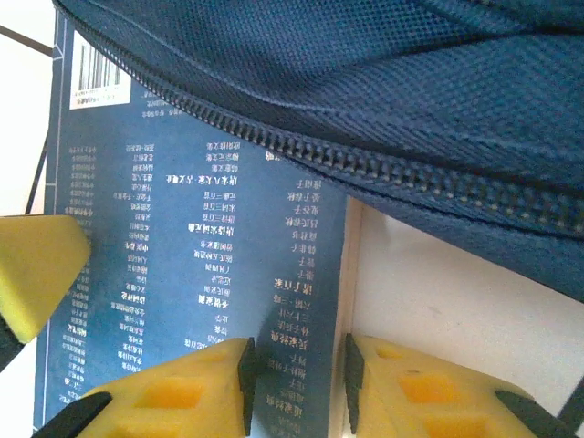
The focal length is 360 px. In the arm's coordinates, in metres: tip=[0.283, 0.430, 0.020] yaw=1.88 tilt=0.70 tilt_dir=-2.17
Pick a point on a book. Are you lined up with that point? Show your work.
Book: pixel (220, 242)
Going straight down, the gripper lands at: (299, 355)
Offset right in the image ~ -0.022 m
Offset up in the image ~ 0.030 m
Image right, in the arm's axes = (cos(yaw), sin(yaw)) = (cos(1.88), sin(1.88)) = (-0.304, 0.953)
Image up, in the arm's axes = (-sin(yaw), cos(yaw)) = (-0.953, -0.304)
Move = offset right * image right + offset up * image up = -0.022 * (-0.304, 0.953) + 0.030 * (-0.953, -0.304) = (-0.022, -0.030) m
Goal = tip + move = (0.283, 0.430) + (-0.022, -0.030) = (0.261, 0.400) m
Length of the move = sqrt((-0.022)**2 + (-0.030)**2) = 0.037 m
Lined up (within 0.02 m)? 0.037 >= 0.02, so no
